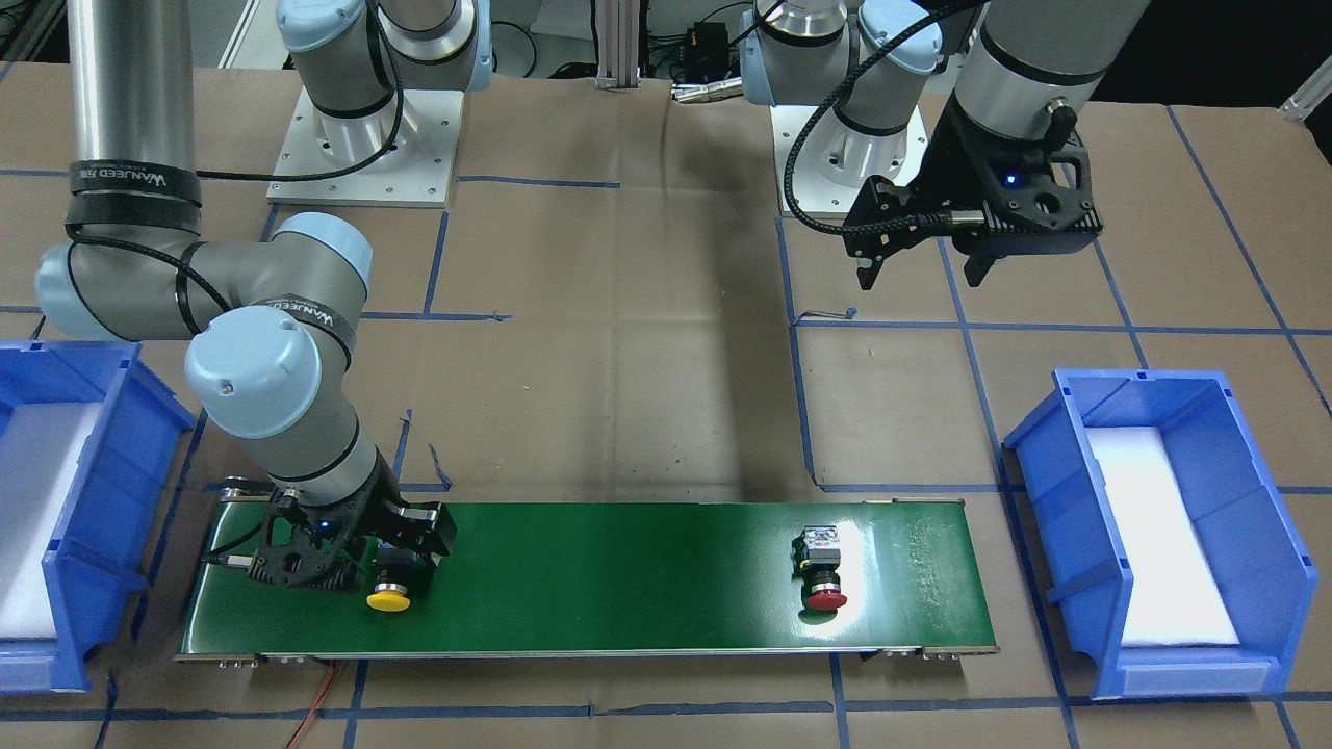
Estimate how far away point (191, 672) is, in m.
0.726
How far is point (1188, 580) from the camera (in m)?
0.800
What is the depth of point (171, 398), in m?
0.789
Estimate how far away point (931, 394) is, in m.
0.940
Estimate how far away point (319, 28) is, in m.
0.881
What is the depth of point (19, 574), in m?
0.737
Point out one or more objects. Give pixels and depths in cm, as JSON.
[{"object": "aluminium frame post", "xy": [618, 22], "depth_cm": 108.9}]
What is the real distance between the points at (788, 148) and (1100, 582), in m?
0.737
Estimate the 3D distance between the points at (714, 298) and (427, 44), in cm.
47.7
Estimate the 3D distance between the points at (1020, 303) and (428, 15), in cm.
85.3
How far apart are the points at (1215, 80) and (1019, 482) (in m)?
1.896
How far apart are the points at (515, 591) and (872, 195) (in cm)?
49.9
